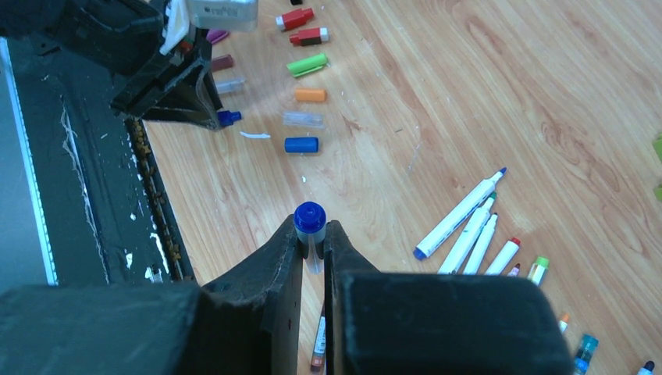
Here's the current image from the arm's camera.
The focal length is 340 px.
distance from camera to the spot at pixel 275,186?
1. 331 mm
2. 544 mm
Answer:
1.
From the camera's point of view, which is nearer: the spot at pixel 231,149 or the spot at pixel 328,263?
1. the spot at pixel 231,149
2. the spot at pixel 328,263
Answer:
2.
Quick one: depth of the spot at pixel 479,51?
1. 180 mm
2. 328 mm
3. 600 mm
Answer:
2.
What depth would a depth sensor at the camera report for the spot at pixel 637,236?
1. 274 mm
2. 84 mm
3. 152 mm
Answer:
1.
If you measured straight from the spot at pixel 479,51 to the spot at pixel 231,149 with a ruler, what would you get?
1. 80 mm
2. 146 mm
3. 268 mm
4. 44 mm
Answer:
3.
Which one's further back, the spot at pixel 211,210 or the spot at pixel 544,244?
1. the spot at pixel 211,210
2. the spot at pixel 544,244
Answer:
1.
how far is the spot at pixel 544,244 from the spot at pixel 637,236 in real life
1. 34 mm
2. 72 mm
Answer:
2.
